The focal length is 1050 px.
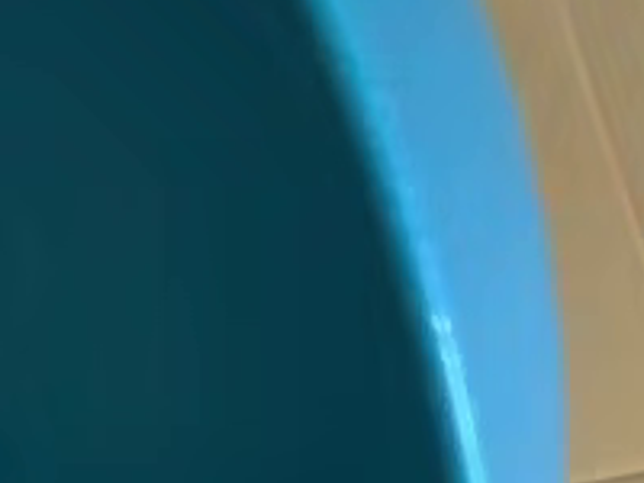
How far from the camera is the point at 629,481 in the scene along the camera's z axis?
1.457 ft

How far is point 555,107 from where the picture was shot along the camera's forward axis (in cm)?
43.3

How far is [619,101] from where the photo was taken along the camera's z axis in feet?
1.372

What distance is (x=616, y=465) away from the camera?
44.6 cm

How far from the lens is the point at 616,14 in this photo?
413 millimetres

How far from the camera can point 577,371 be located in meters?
0.447

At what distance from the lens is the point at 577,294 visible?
442 millimetres

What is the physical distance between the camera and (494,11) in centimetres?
43.9
